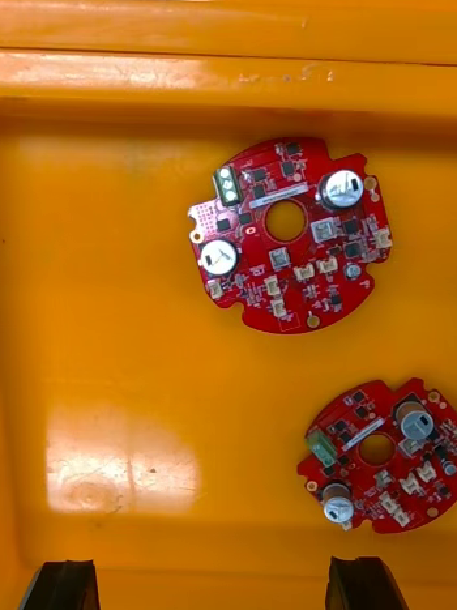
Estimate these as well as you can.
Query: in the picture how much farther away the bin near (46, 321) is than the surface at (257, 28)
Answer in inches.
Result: 3.8
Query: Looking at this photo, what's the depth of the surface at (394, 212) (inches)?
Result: 9.9
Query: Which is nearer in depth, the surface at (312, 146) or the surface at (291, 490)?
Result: surface at (312, 146)
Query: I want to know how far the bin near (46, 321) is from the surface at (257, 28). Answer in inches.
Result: 6.8
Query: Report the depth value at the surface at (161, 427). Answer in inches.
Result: 11.2
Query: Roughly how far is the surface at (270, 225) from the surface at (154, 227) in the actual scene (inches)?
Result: 2.2
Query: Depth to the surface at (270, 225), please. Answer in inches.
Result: 9.7
